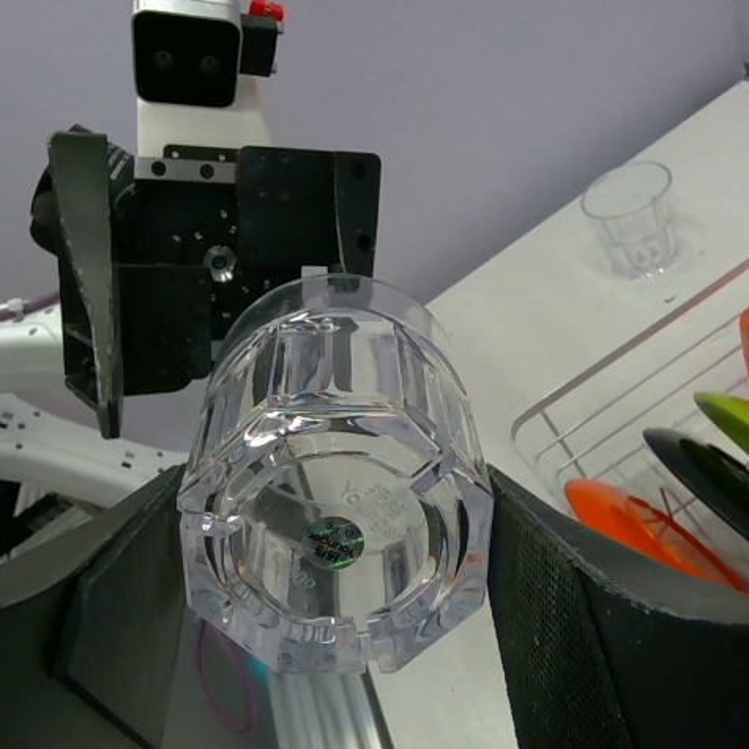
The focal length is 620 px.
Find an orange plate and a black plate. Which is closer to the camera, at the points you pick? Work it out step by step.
Orange plate: at (606, 508), depth: about 36.0 cm
Black plate: at (743, 499), depth: about 32.7 cm
Compare the depths: 32.7 < 36.0
Closer to the camera: black plate
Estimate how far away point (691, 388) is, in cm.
52.5
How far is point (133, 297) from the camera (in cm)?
23.7
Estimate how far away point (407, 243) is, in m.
0.805
